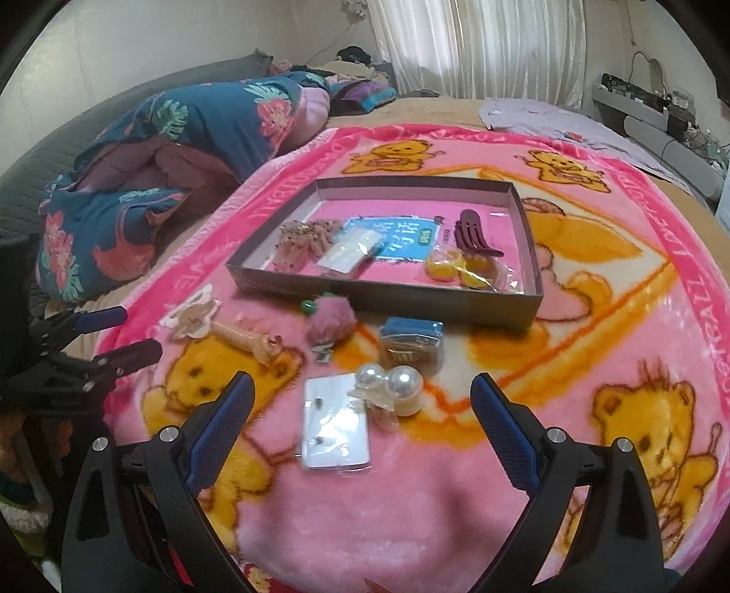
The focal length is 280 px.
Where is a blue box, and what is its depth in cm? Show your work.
Position in the image: (411, 340)
Opposite edges: (379, 343), (442, 349)
Size in the image = sqrt((442 - 379)**2 + (349 - 343)**2) = 63 px
Real size ~ 4.4 cm
Distance from the camera = focal length * real size / size in the image = 280 * 4.4 / 63 = 19.6 cm
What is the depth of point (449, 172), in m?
0.44
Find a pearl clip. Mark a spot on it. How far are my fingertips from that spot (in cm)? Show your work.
Where the fingertips would meet: at (364, 376), depth ~ 12.9 cm
Pearl clip: at (393, 388), depth ~ 16.0 cm
Ahead = object depth - fingertip depth = 16.0 - 12.9 = 3.1 cm
Right of the fingertips ~ 1.7 cm
Down from the fingertips ~ 1.6 cm
Distance = sqrt(ahead**2 + right**2 + down**2) = sqrt(3.1**2 + 1.7**2 + 1.6**2) = 3.9 cm
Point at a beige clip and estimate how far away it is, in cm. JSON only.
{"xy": [249, 342], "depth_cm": 22.6}
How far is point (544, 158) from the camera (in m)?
0.46
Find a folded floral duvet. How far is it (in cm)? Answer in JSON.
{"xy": [160, 174], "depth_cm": 51.4}
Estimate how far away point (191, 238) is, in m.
0.44
